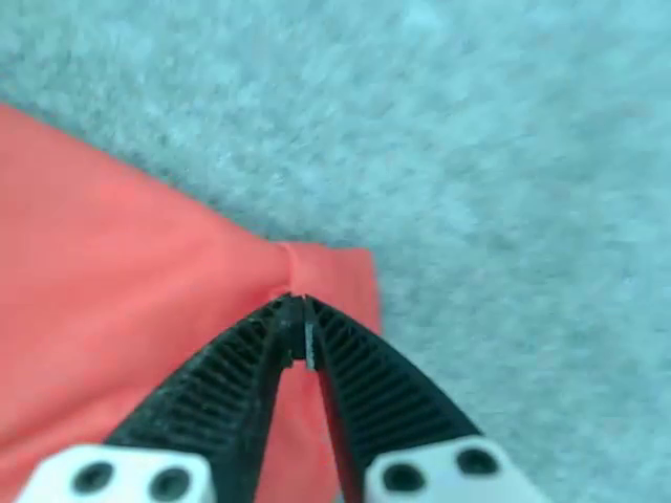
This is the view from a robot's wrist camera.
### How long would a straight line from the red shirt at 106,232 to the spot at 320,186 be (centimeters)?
7 cm

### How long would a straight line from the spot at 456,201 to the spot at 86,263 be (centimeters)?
13 cm

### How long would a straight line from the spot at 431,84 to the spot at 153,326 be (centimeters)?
13 cm

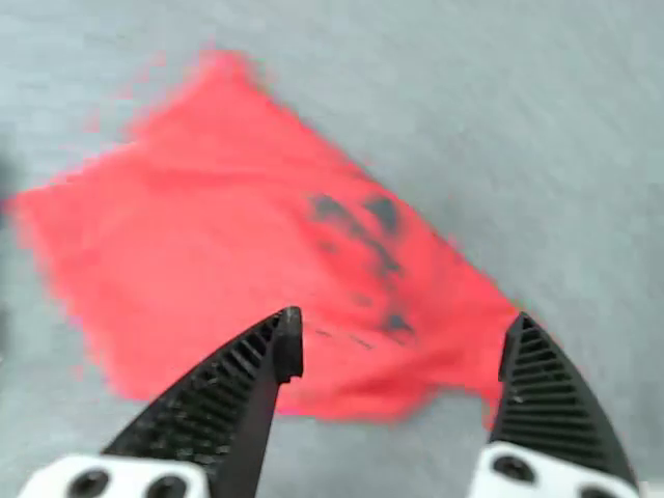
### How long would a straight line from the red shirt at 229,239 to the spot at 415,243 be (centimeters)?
14 cm

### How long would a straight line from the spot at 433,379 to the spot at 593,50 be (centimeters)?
32 cm

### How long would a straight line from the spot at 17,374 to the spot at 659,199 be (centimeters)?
50 cm

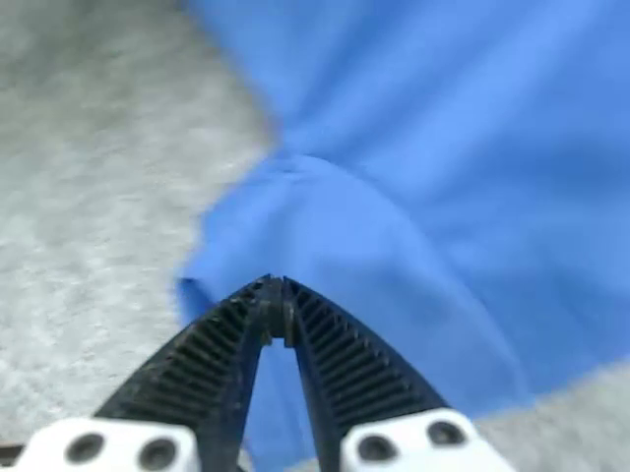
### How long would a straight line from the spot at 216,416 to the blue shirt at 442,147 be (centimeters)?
10 cm

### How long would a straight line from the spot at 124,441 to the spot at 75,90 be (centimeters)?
10 cm

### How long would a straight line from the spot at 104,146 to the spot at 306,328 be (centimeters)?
8 cm

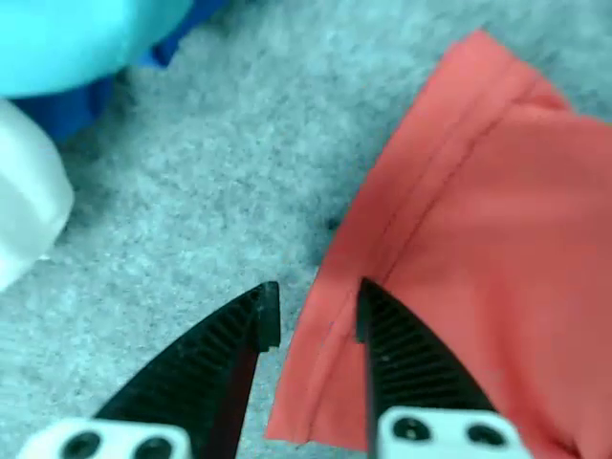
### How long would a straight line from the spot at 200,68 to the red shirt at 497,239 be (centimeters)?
10 cm

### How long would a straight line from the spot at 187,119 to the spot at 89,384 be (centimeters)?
14 cm

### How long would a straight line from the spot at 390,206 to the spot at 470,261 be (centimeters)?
3 cm

